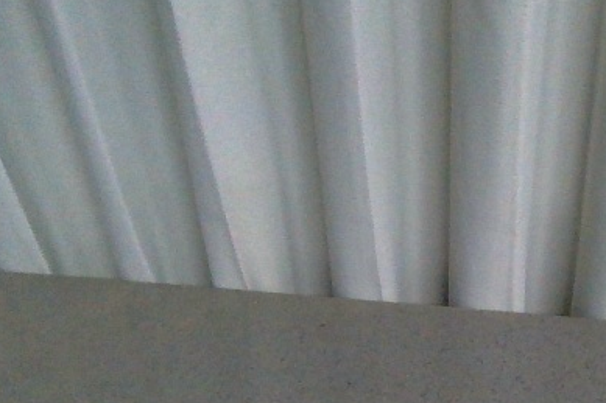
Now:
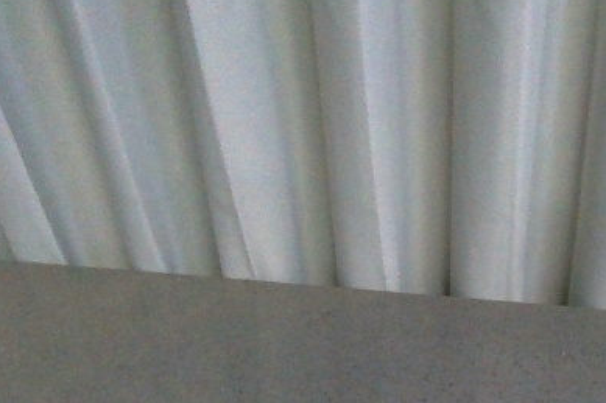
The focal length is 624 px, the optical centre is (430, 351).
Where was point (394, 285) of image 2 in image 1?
[391, 294]
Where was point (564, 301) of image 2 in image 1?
[567, 309]
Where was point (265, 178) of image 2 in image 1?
[256, 184]
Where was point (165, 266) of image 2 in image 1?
[153, 275]
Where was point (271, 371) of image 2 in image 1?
[262, 388]
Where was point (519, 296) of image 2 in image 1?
[520, 305]
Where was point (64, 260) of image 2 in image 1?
[49, 269]
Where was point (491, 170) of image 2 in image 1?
[491, 176]
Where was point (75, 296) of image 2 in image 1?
[60, 308]
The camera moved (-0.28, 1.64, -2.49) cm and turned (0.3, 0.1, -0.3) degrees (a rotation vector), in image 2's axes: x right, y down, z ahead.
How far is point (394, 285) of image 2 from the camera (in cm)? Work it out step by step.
Same point in image 1: (391, 294)
Lens distortion: small
With the camera's turn undone = (391, 294) rotated by (-0.3, -0.1, 0.3) degrees = (390, 297)
Shift in y = 297 − 285 = 12 px
Pixels from centre = 297 − 351 = -54 px
Depth = (focal length × move down − pixels from centre × move ahead) ÷ shift = (624 × 1.64 − (-54) × (-2.49)) ÷ 12 = (1023.36 − 134.46) ÷ 12 = 888.9 ÷ 12 = 74.1 cm
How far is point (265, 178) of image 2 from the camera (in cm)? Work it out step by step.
Same point in image 1: (256, 184)
Lens distortion: small
With the camera's turn undone = (256, 184) rotated by (-0.3, -0.1, 0.3) degrees = (256, 187)
Shift in x = 256 − 265 = -9 px, too small to triangulate
Depth by eye ≈ 66.6 cm
